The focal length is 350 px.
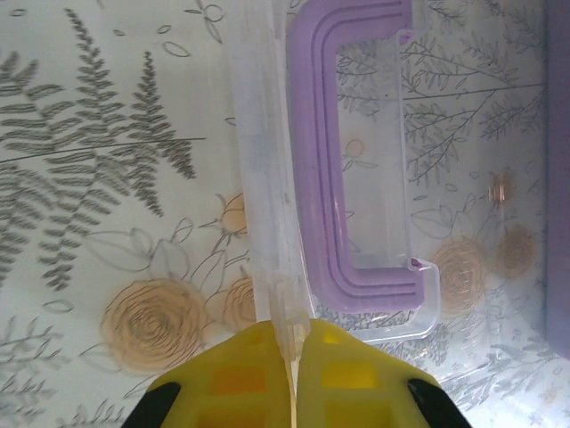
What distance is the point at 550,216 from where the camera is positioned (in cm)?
19.6

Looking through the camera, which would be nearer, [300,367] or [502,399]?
[300,367]

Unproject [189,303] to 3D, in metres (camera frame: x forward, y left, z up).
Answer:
(0.143, 0.041, -0.037)

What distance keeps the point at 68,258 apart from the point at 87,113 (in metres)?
0.054

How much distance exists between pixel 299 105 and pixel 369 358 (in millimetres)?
105

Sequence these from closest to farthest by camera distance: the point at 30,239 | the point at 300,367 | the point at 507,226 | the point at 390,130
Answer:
the point at 300,367 → the point at 30,239 → the point at 390,130 → the point at 507,226

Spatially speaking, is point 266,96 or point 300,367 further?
point 266,96

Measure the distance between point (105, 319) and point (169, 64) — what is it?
0.333 feet

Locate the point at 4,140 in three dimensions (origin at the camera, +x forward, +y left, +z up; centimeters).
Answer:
(11.9, 9.8, 2.6)

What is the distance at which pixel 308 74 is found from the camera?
0.467ft

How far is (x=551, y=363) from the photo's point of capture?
0.208 meters

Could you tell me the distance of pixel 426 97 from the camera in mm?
165

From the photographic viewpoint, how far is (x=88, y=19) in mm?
123

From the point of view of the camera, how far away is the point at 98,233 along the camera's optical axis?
13.0cm

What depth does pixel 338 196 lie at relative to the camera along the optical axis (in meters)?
0.152

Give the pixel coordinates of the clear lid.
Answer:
(263, 179)

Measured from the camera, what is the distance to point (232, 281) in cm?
14.7

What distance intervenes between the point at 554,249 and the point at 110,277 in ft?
0.763
